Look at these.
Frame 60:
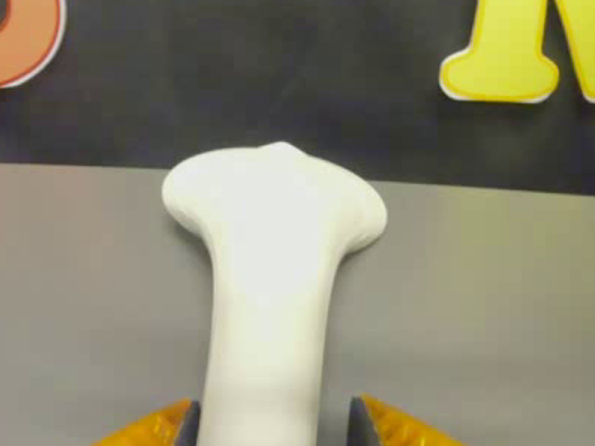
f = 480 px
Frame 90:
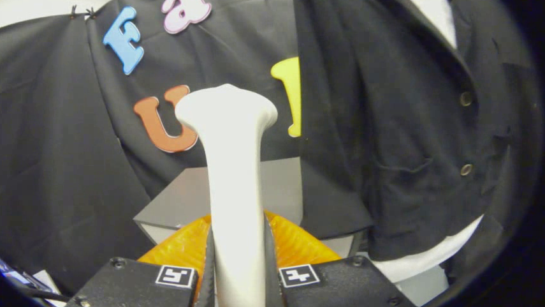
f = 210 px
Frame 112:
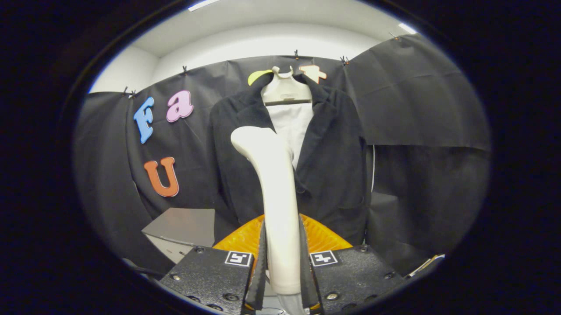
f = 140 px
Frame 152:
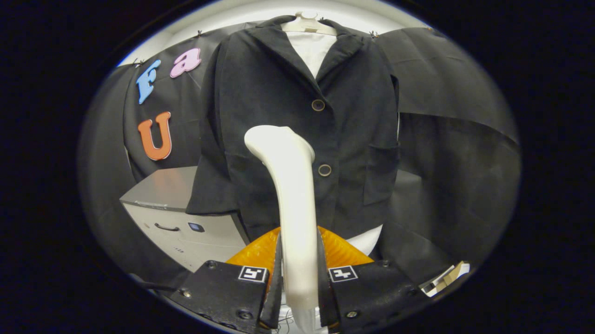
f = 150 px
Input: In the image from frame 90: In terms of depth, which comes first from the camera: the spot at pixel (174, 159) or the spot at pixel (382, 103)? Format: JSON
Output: {"estimate": "spot at pixel (382, 103)"}
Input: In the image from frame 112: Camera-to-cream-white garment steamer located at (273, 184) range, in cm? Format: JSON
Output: {"estimate_cm": 12.7}
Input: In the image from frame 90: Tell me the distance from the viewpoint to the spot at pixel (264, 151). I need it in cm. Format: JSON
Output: {"estimate_cm": 75.6}
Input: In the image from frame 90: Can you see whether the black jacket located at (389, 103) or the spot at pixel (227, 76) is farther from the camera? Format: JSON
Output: {"estimate": "spot at pixel (227, 76)"}
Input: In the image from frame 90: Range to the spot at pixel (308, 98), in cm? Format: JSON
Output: {"estimate_cm": 31.7}
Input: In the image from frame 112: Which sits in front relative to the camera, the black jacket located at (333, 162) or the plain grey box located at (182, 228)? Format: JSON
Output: {"estimate": "black jacket"}
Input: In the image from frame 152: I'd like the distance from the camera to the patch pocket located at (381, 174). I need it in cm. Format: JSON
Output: {"estimate_cm": 27.7}
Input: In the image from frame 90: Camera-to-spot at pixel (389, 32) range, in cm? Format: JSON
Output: {"estimate_cm": 18.4}
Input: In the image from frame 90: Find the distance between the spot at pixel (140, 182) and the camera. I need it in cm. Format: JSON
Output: {"estimate_cm": 84.0}
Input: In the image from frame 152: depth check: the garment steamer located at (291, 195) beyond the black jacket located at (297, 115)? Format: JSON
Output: {"estimate": false}
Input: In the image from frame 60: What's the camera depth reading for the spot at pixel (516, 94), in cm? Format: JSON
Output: {"estimate_cm": 40.0}
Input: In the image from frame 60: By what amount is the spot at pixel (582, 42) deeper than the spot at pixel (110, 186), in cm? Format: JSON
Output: {"estimate_cm": 10.1}
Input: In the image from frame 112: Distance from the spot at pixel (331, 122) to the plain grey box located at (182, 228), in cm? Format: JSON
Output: {"estimate_cm": 67.6}
